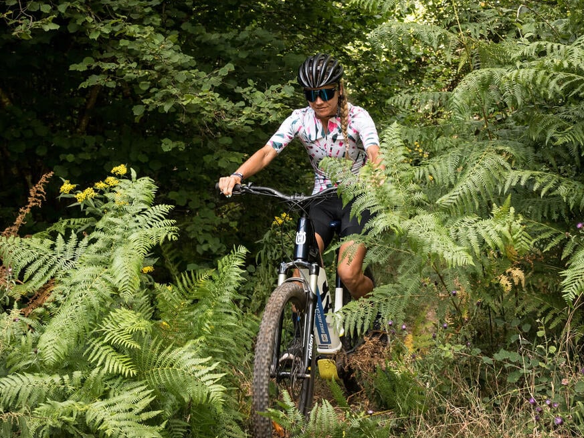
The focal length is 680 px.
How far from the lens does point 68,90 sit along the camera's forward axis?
599 centimetres

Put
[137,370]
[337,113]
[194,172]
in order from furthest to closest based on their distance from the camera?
1. [194,172]
2. [337,113]
3. [137,370]

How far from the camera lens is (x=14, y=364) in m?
3.43

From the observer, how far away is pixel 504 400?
11.9 feet

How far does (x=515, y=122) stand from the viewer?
14.2ft

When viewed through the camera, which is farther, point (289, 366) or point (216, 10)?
point (216, 10)

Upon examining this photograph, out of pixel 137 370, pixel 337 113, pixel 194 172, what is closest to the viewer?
pixel 137 370

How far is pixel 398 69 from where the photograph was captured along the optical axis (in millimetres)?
7227

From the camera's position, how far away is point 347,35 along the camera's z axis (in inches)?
272

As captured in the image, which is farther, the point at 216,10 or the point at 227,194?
the point at 216,10

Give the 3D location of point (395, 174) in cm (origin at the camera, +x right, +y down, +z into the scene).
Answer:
(56, -24, 373)

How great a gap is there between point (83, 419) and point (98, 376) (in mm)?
273

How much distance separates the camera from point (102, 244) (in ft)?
12.6

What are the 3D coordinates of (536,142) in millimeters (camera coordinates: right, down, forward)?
(1437, -449, 4077)

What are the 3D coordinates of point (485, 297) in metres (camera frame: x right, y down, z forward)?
(1.04, 0.42, 3.69)

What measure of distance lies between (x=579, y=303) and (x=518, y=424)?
0.74 m

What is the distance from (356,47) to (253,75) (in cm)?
159

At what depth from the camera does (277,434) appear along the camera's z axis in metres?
3.86

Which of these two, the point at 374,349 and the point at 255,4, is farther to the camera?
the point at 255,4

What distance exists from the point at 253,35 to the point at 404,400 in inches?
137

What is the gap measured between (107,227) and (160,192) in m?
2.21

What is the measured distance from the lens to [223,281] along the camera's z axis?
3.97 m

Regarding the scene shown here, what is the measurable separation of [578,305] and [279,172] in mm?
3578
